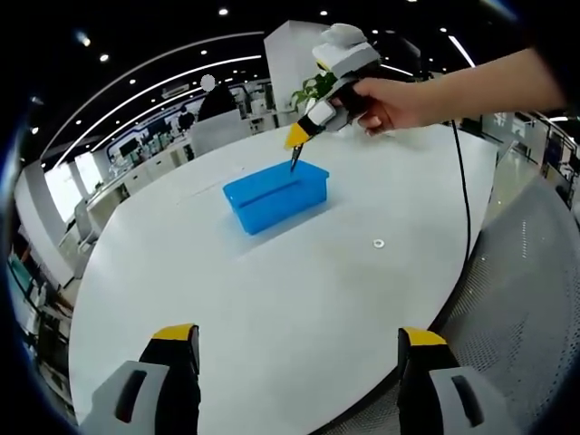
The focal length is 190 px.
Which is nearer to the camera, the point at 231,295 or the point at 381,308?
the point at 381,308

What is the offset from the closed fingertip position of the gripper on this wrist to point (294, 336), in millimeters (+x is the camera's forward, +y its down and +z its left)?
(59, 44, 10)

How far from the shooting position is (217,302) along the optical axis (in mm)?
216

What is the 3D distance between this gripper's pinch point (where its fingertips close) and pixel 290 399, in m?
0.090

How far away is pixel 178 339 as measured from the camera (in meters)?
0.073

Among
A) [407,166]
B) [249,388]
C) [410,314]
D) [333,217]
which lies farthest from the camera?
[407,166]

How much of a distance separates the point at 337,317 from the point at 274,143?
751 millimetres

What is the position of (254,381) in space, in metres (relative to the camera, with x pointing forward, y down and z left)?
(0.141, 0.140, 0.045)

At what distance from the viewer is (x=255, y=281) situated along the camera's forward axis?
0.234 m

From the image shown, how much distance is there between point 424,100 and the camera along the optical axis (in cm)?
13.0

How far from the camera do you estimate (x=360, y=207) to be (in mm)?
318

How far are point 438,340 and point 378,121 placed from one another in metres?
0.241

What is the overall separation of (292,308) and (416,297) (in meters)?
0.141

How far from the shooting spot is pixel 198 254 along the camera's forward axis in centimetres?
28.9

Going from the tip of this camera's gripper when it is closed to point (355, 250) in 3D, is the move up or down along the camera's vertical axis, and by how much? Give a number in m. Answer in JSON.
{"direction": "up", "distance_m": 0.038}

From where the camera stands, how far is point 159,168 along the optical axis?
186.2 cm

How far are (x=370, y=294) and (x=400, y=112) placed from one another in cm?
21.4

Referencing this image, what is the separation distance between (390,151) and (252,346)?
24.32 inches

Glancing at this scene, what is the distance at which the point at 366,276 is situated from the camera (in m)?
0.215

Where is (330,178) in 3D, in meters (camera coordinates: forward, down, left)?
(0.417, -0.129, -0.067)

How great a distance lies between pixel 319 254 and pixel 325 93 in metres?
0.642

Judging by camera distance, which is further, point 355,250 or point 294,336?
point 355,250

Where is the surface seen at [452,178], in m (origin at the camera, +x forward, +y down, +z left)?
(0.367, -0.148, -0.394)

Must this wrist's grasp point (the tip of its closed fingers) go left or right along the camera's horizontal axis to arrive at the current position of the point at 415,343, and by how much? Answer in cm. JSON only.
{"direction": "right", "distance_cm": 5.6}

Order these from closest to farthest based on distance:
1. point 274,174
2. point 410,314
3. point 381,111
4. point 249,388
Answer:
point 249,388
point 410,314
point 381,111
point 274,174

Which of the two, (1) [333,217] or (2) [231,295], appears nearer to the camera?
(2) [231,295]

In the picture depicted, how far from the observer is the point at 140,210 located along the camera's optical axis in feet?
1.693
